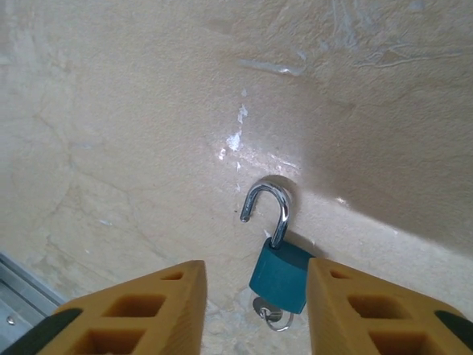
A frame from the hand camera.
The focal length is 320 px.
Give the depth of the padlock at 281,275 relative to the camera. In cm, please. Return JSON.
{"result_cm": 12.4}
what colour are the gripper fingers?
They're orange-yellow, with dark parts near the outer edges.
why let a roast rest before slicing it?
Resting lets the juices settle back into the meat so fewer run out when you cut it.
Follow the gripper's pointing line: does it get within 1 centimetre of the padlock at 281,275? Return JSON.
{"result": false}
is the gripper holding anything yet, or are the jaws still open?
jaws open, nothing clearly gripped
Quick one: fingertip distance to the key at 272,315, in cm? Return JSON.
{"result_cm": 6.4}
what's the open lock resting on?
a beige, marbled-looking surface
